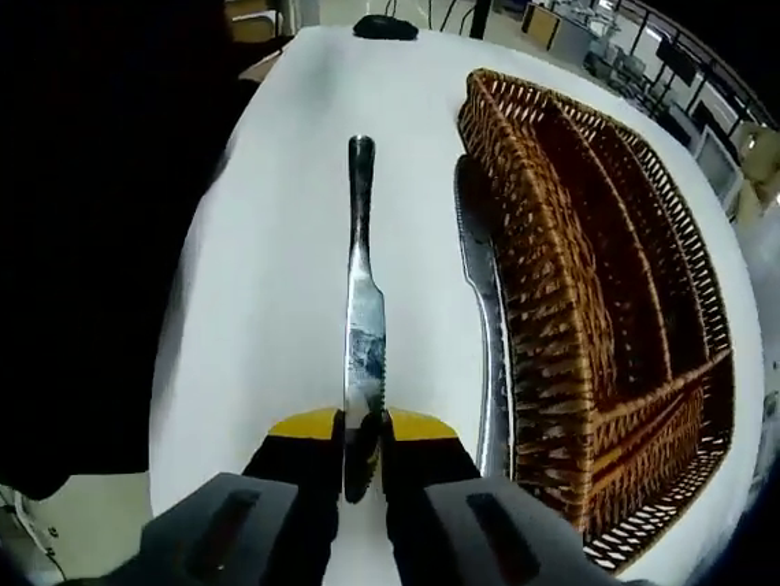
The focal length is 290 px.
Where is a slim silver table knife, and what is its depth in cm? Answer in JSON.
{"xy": [363, 304], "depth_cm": 14.5}
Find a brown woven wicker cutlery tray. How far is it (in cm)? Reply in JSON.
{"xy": [602, 278], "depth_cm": 14.3}
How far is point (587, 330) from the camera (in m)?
0.133
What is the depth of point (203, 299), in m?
0.148
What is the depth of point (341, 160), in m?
0.192
